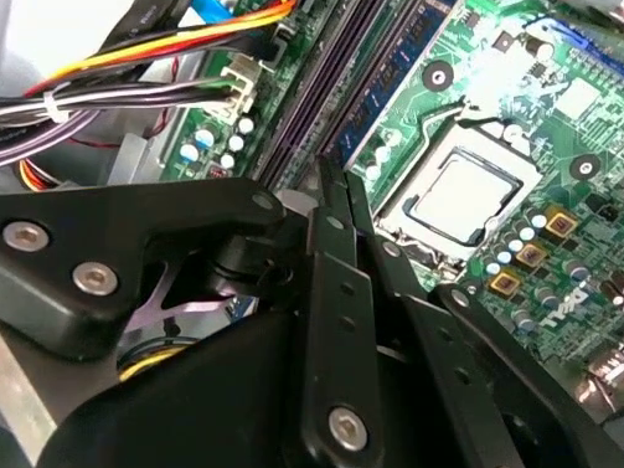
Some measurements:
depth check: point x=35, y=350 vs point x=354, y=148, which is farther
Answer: point x=354, y=148
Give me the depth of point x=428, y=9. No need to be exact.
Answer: 17 cm
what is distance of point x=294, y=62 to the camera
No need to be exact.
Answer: 19 cm
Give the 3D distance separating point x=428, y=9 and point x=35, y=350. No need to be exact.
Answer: 17 cm
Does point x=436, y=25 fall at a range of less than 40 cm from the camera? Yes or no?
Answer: yes
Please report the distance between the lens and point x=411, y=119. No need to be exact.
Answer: 20 cm
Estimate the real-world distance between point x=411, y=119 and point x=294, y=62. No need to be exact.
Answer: 5 cm
